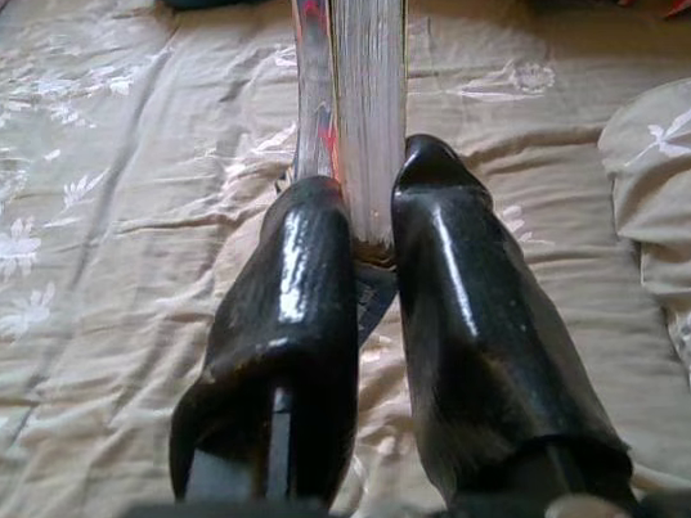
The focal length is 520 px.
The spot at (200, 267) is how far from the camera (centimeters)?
53.5 centimetres.
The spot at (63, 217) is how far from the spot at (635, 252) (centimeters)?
61.3 centimetres.
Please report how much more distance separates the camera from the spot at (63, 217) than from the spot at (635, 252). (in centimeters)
12.1 centimetres.
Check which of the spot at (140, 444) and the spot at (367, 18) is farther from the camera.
The spot at (140, 444).
